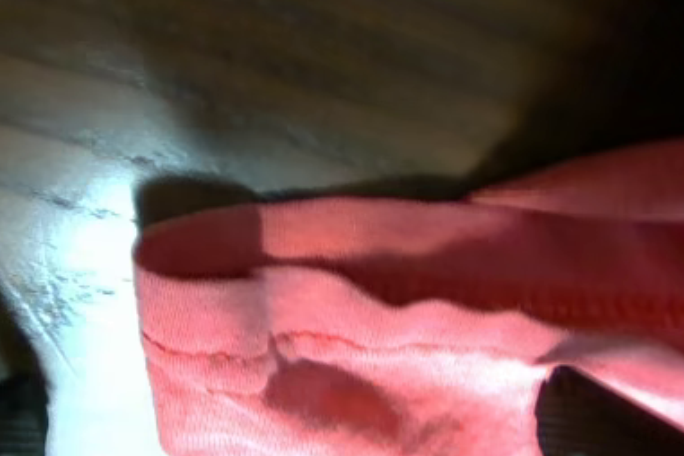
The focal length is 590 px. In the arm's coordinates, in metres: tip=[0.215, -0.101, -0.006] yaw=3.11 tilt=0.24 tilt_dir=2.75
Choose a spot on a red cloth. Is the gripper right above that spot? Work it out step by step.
Red cloth: pixel (361, 324)
Spot straight below the gripper: (285, 399)
Offset right in the picture ≈ 0.012 m
Offset up in the picture ≈ 0.014 m
Picture right, in the arm's axes = (cos(yaw), sin(yaw)) = (cos(3.11), sin(3.11)) = (-1.000, 0.032)
Picture up, in the arm's axes = (-sin(yaw), cos(yaw)) = (-0.032, -1.000)
Move = offset right · picture right + offset up · picture up = 0.012 · (-1.000, 0.032) + 0.014 · (-0.032, -1.000) = (-0.012, -0.014) m
New position = tip + move = (0.215, -0.101) + (-0.012, -0.014) = (0.203, -0.115) m
Length of the move = √((-0.012)² + (-0.014)²) = 0.018 m
Lined up (within 0.02 m)? 0.018 < 0.02, so yes
